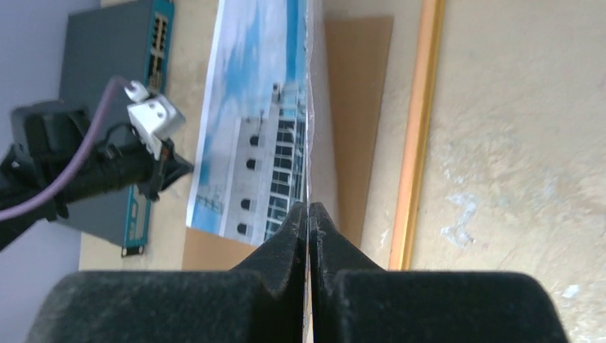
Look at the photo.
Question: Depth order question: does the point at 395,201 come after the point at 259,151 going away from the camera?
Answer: no

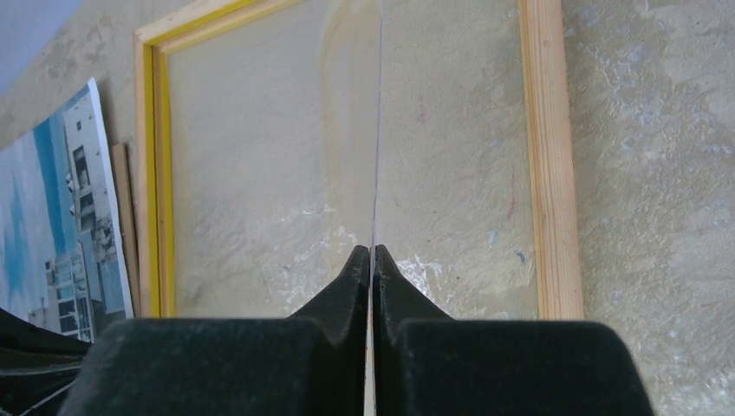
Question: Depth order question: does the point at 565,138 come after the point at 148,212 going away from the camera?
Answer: no

